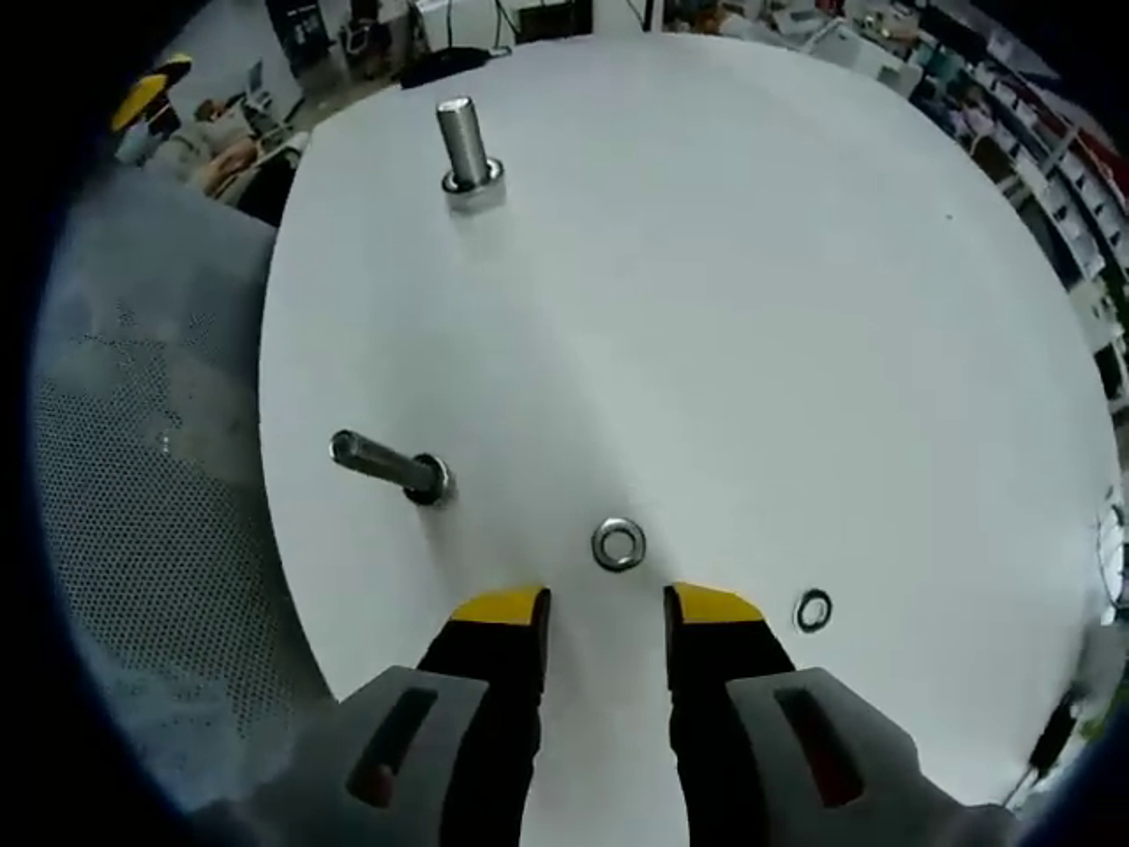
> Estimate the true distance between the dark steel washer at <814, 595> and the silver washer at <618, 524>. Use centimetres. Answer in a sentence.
The segment joining the dark steel washer at <814, 595> and the silver washer at <618, 524> has a length of 9.1 centimetres.
